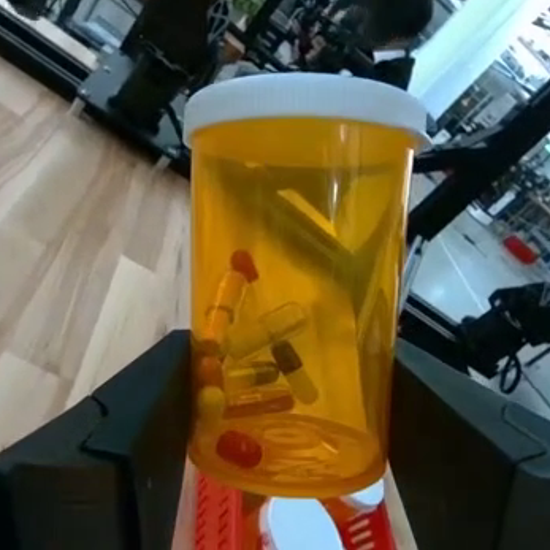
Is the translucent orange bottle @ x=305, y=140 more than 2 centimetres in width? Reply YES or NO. YES.
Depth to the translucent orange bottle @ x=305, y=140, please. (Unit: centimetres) Estimated at 8.2 centimetres.
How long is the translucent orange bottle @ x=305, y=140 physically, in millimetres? 69 millimetres, roughly.
